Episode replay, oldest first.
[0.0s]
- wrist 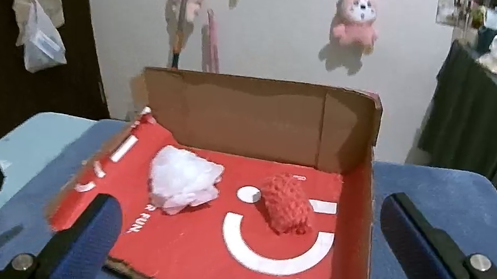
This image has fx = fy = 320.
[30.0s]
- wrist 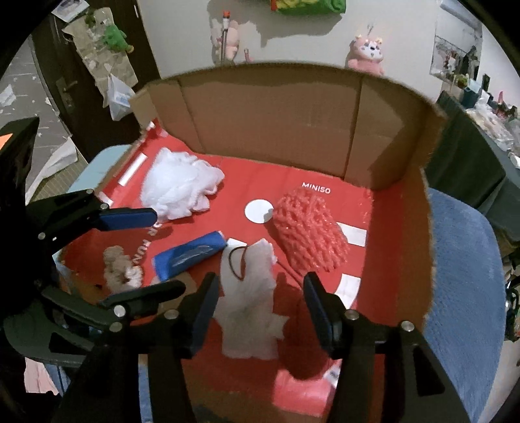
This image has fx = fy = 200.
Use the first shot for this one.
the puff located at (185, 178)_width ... 3.6 inches
